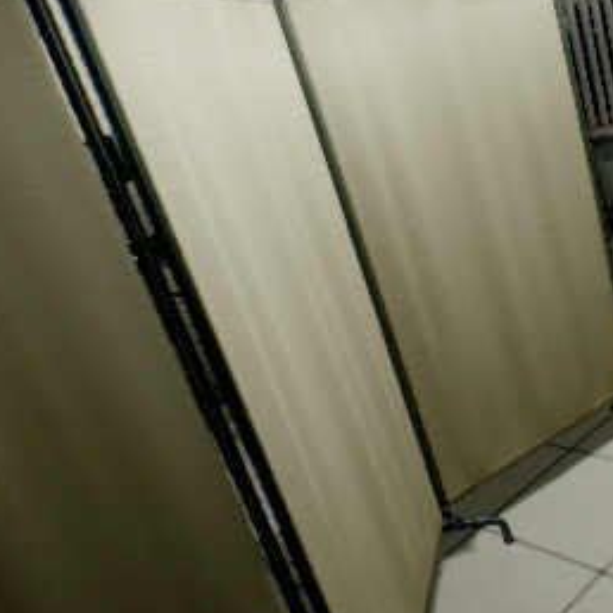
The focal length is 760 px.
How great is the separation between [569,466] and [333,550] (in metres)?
1.39

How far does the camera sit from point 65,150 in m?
1.16

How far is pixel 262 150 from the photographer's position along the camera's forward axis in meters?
1.67

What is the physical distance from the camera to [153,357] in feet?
4.05

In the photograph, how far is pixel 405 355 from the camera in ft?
7.27

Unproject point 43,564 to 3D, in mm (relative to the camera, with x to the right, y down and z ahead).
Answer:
(-363, 377, 1206)

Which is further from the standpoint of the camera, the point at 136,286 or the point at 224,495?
the point at 224,495

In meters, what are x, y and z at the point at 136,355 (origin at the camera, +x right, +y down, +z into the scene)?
(-0.24, 0.08, 1.22)

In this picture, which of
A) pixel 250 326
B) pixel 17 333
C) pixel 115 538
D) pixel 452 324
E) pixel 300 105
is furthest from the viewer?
pixel 452 324

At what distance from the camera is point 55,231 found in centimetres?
116

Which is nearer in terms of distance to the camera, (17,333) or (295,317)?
(17,333)

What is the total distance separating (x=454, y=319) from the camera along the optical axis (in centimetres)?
226

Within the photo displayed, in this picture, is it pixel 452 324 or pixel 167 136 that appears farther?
pixel 452 324

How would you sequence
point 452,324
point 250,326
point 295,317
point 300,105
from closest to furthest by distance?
point 250,326
point 295,317
point 300,105
point 452,324

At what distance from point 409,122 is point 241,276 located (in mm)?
962

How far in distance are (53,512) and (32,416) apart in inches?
5.8

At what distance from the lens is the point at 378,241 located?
84.4 inches

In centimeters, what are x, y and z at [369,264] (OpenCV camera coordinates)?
(19, -11, 215)

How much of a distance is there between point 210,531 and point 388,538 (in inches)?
25.1

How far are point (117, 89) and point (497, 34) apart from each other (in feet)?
4.63

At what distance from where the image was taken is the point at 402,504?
1.94 metres

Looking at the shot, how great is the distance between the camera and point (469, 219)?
2.25 m

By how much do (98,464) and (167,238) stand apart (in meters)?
0.35
